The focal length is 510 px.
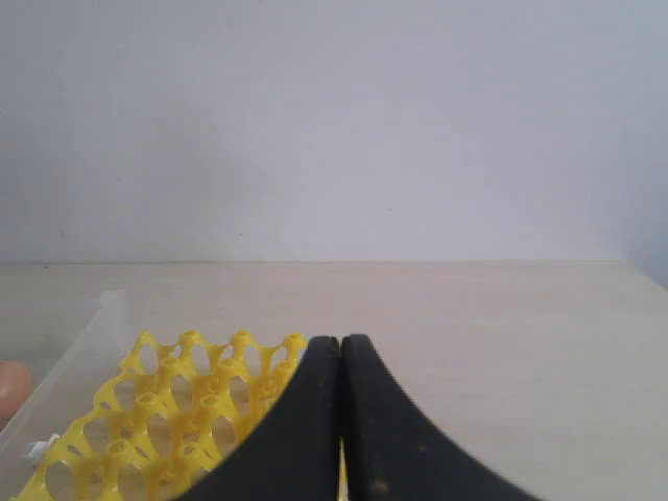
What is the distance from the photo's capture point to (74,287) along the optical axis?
654 millimetres

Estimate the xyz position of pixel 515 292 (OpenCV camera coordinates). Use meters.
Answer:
(0.228, 0.078, 0.647)

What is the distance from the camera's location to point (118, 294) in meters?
0.503

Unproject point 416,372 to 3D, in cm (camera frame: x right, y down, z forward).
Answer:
(8.1, 13.5, 49.3)

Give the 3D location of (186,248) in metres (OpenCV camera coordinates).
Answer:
(-0.206, 0.026, 0.726)

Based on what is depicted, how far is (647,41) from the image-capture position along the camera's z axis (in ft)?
2.000

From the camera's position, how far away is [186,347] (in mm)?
462

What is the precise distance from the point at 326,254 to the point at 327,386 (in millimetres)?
636

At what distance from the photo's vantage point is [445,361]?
0.509 m

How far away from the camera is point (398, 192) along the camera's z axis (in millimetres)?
690

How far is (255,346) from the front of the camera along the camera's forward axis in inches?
18.46

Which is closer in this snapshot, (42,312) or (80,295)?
(42,312)

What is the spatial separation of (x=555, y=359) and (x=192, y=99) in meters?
0.507

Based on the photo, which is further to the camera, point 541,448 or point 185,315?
point 185,315

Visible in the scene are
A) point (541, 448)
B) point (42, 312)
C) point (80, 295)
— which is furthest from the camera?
point (80, 295)

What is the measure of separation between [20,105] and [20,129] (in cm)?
3.1

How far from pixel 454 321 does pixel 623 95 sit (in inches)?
13.80

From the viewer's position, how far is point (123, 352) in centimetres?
51.7

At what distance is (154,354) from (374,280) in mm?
288

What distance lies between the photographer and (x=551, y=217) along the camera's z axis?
70.2 centimetres

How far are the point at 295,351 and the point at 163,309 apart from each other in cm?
22.4

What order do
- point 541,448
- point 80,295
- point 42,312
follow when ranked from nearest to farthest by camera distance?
1. point 541,448
2. point 42,312
3. point 80,295

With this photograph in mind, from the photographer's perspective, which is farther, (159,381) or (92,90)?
(92,90)
